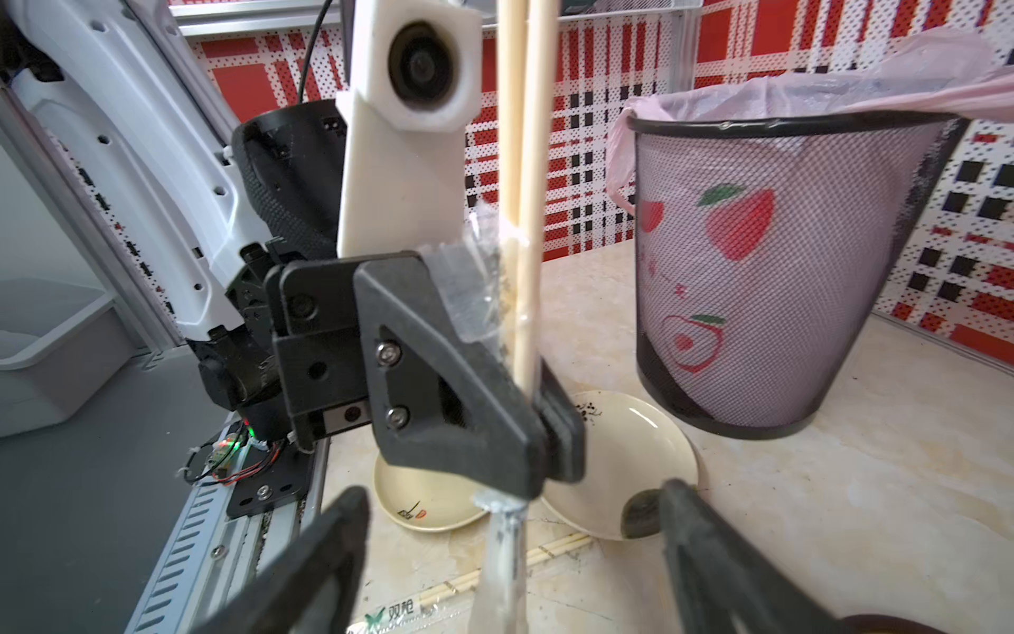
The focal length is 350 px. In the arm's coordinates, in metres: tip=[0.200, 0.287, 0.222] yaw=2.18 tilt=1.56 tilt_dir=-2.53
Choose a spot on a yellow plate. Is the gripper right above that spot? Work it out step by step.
Yellow plate: at (424, 498)
Where the gripper would land: (512, 514)
Gap right in the image ≈ -0.098 m
Gap up in the image ≈ 0.158 m
Image right, in the arm's axes = (cos(yaw), sin(yaw)) = (cos(2.18), sin(2.18)) = (-0.572, 0.820)
Image up, in the arm's axes = (-sin(yaw), cos(yaw)) = (-0.820, -0.572)
Move = gap right × image right + gap up × image up = -0.098 × (-0.572, 0.820) + 0.158 × (-0.820, -0.572) = (-0.074, -0.171) m
Target = tip + move = (0.200, 0.287) + (-0.074, -0.171) = (0.126, 0.116) m
Distance to move = √((-0.074)² + (-0.171)²) = 0.186 m
Lined up (within 0.02 m)? 0.186 ≥ 0.02, so no
